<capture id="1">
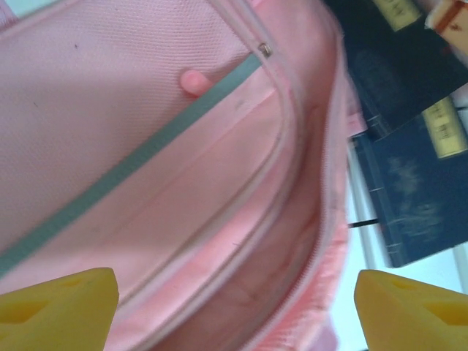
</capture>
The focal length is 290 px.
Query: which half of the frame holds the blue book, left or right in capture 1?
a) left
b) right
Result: b) right
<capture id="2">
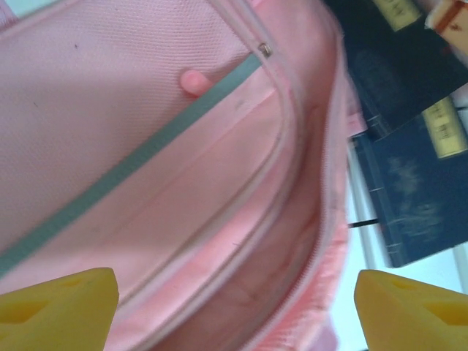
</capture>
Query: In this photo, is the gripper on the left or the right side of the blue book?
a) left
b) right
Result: a) left
